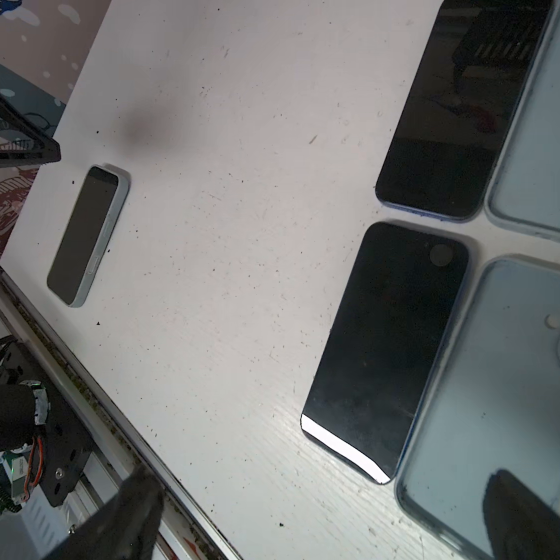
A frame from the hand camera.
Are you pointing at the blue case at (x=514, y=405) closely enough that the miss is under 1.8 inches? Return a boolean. False
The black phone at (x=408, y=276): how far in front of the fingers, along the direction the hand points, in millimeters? 135 millimeters.
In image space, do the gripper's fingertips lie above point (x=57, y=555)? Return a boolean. True.
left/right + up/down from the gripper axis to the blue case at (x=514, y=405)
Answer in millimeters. 105 millimeters to the right / 46 millimeters down.
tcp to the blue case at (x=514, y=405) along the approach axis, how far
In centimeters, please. 7.6 centimeters.
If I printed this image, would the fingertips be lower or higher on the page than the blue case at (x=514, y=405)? Lower.
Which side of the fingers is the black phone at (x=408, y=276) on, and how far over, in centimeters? 5.5 centimeters to the right.
